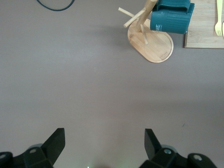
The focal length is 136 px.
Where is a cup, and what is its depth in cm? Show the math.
Position in the image: (171, 19)
Edges: (152, 12), (190, 18)
Size in the image = sqrt((190 - 152)**2 + (18 - 12)**2) = 38 px
Physical size ~ 9.5 cm
Distance = focal length * physical size / size in the image = 136 * 9.5 / 38 = 34.0 cm
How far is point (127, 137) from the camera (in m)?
0.66
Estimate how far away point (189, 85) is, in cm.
61.4
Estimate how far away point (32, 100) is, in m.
0.65
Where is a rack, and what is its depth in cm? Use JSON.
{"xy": [153, 47], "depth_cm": 59.1}
